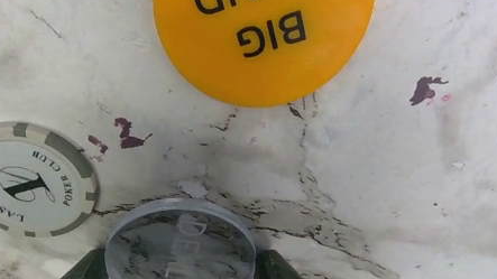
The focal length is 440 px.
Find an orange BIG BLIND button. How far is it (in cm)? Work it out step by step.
Position in the image: (263, 14)
Opposite edges: (155, 18), (369, 18)
Apparent span = 369 - 155 = 214 px
Actual span ≈ 4.8 cm
Distance = focal length * actual span / apparent span = 440 * 4.8 / 214 = 9.9 cm
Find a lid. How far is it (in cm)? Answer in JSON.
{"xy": [180, 254], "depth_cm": 14.7}
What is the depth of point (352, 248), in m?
0.150
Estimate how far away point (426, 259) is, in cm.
15.4
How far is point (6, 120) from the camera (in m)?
0.117
